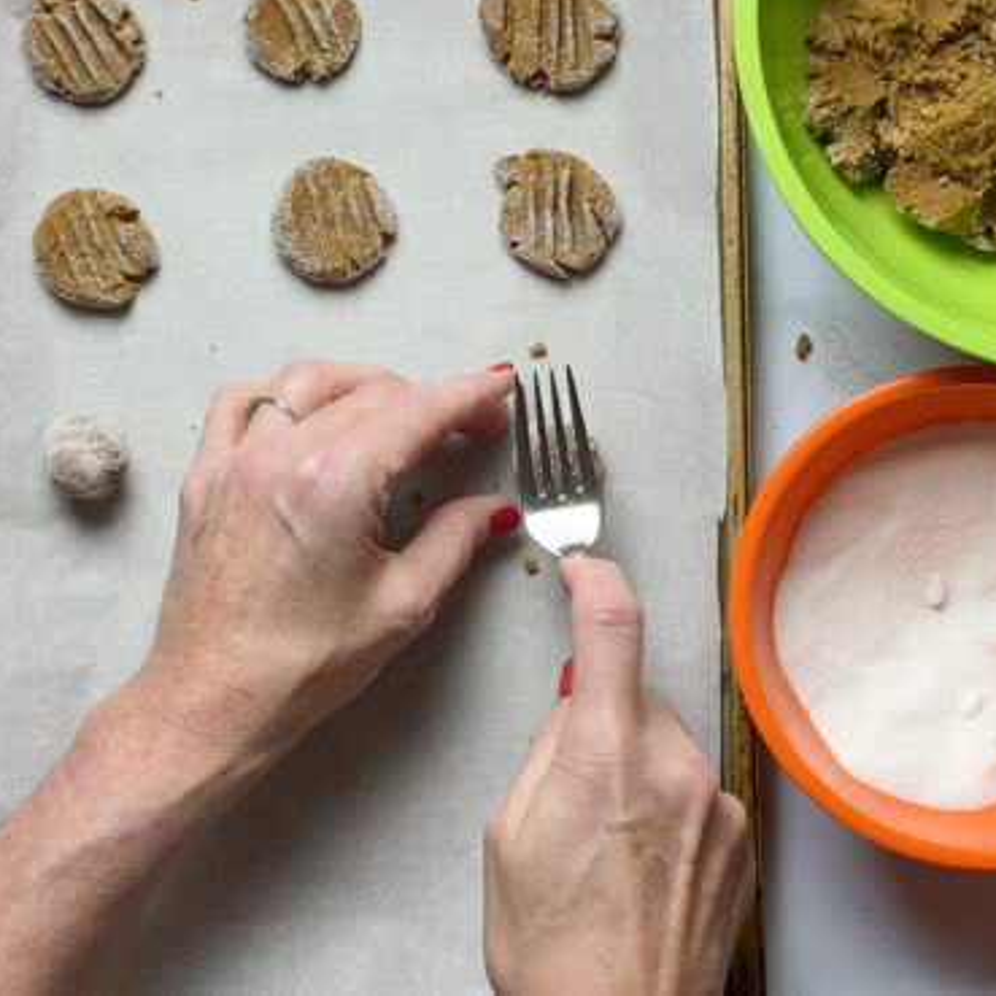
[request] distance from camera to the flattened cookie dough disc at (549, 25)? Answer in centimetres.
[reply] Roughly 59.4cm
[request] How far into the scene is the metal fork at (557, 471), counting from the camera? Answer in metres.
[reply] Roughly 0.583m
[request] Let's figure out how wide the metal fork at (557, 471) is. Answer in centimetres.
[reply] Roughly 2.3cm
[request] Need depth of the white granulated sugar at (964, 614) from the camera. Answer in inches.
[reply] Roughly 22.9in
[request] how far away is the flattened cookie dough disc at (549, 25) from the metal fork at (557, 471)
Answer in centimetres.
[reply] Roughly 13.6cm
